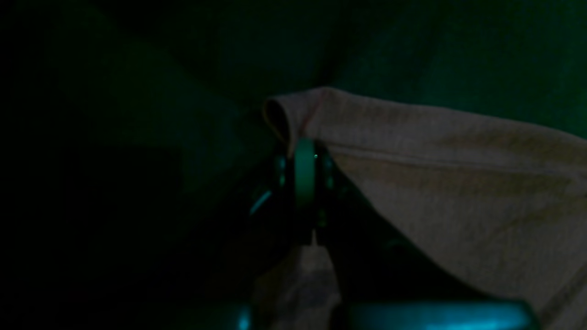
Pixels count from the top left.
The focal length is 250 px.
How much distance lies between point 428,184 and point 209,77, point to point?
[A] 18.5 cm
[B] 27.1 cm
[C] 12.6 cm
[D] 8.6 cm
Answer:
C
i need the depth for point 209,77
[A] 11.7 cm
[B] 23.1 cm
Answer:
A
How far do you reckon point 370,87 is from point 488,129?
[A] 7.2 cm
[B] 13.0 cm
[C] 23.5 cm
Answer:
A
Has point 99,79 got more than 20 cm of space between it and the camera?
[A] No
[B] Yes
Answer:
A
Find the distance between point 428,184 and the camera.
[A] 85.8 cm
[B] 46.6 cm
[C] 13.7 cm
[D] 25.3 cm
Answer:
C
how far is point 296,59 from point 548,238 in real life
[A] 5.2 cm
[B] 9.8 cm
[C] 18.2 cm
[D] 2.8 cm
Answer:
C
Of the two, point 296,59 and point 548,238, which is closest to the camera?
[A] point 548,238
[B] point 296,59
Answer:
B
